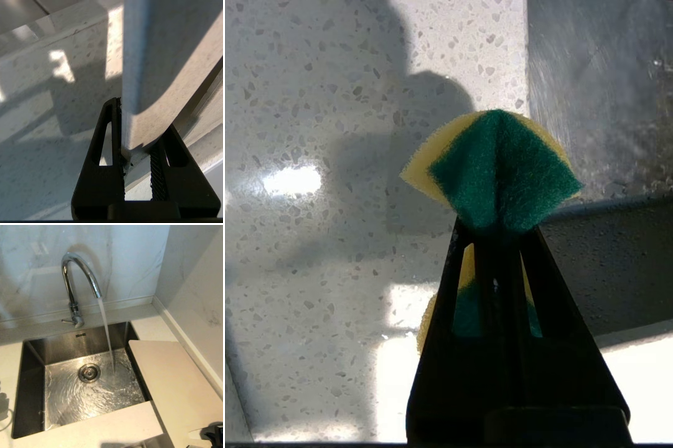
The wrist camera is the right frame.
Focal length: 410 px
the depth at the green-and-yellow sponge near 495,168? About 7.6 cm.
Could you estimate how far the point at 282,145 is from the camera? 16.9 cm.
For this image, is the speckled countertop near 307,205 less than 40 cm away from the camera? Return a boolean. true
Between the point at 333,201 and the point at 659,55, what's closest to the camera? The point at 333,201 is closer.
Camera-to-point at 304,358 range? The point at 304,358 sits about 19.8 cm away.
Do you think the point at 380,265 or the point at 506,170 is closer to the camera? The point at 506,170, by the look of it.
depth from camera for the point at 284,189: It's 17.4 cm away.
